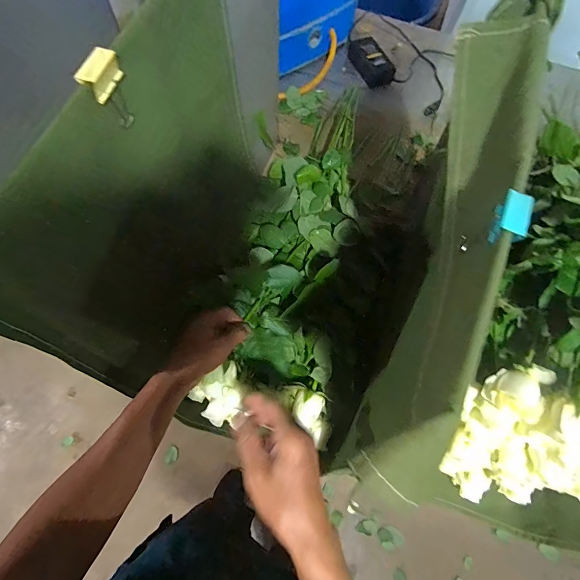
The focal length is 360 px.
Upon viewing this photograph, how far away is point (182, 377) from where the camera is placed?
41.1 centimetres

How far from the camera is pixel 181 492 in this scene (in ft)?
3.900

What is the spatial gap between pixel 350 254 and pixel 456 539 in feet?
3.381

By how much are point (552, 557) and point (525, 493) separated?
38.16 inches

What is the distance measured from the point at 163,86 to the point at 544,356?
468 mm

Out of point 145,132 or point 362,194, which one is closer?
point 145,132

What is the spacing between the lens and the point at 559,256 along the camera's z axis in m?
0.421

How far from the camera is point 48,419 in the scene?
118.1cm

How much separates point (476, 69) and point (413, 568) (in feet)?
4.272

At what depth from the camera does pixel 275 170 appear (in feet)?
2.153

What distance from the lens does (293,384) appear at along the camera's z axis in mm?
537

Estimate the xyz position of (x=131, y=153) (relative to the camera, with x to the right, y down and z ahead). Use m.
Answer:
(-0.145, -0.125, 0.333)

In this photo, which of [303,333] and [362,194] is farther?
[362,194]

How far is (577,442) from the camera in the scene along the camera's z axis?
0.341 m

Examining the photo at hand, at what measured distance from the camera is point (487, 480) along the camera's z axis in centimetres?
50.4

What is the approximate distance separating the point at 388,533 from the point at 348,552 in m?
0.135

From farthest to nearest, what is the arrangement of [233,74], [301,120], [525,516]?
[301,120]
[525,516]
[233,74]

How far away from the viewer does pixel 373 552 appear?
1114mm

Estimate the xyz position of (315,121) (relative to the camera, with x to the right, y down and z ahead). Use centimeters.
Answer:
(5.4, -35.6, 77.0)

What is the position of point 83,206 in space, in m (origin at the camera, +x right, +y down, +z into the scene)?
(-0.177, -0.071, 0.311)

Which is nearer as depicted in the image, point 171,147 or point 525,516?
point 171,147

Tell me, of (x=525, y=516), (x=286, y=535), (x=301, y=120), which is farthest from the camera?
(x=301, y=120)

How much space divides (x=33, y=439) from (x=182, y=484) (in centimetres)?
49.1
